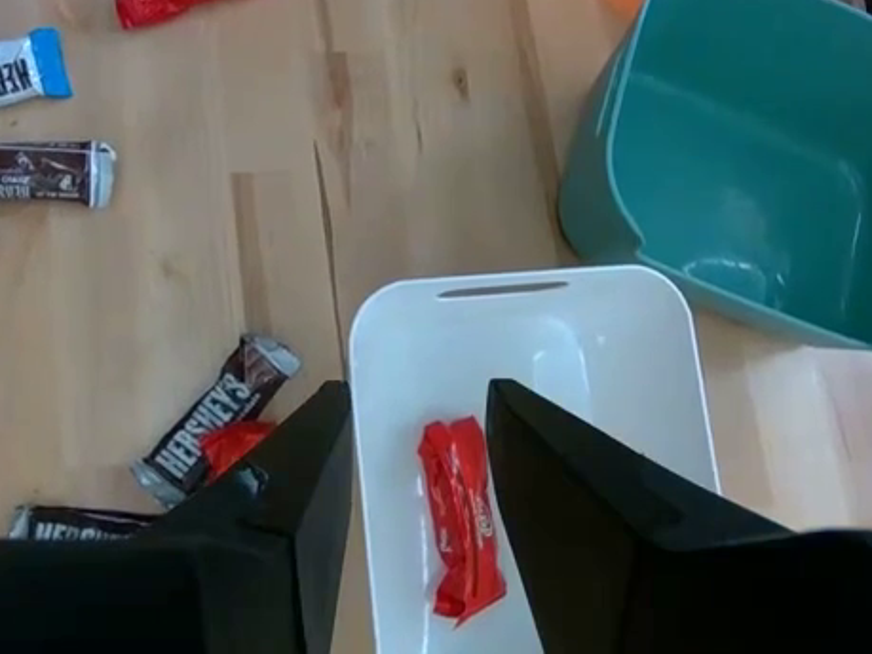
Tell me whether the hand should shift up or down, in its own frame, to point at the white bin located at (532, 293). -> Move the gripper down.
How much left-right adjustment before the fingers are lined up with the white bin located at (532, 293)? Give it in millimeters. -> Best guess: 57 millimeters to the right.
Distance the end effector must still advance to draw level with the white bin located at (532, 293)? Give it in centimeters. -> About 15.5 centimeters.
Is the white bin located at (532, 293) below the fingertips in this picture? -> No.
